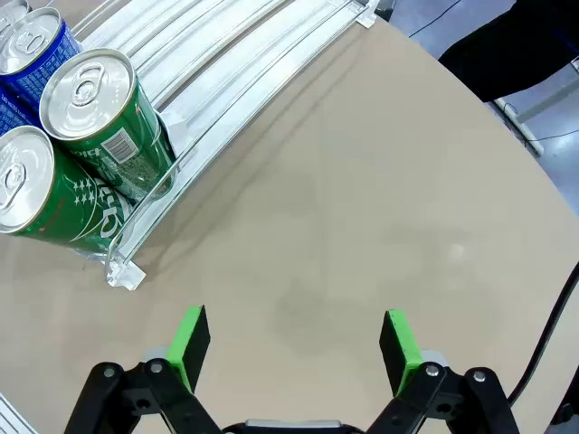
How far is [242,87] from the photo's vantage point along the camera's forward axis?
0.279 metres

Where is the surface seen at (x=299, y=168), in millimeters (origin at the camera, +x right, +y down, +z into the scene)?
(9, -49, 278)

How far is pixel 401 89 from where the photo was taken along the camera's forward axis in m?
0.309

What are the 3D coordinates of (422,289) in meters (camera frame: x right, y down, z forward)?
(0.123, 0.060, 0.279)

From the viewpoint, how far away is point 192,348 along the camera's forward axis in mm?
115

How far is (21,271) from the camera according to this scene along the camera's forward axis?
22.7 centimetres

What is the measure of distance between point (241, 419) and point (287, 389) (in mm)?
48

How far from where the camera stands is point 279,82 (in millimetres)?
284

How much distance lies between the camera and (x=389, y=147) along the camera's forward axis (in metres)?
0.295

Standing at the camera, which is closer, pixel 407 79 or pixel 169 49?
pixel 169 49

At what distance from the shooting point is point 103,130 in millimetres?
125

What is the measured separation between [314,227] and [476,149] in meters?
0.210

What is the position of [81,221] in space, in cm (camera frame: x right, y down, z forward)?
(-11.6, -0.2, 15.6)

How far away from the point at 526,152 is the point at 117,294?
481mm

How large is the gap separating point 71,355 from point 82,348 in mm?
15

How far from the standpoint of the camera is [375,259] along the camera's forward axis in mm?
277

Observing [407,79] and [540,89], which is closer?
[407,79]

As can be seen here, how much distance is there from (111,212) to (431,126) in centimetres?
30.6

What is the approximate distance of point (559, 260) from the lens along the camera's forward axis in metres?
0.316

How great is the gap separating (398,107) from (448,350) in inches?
9.77

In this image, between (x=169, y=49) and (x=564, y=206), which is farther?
(x=564, y=206)

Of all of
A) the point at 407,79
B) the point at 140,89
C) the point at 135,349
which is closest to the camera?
the point at 140,89

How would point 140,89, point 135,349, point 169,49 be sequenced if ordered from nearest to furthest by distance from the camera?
point 140,89 → point 135,349 → point 169,49
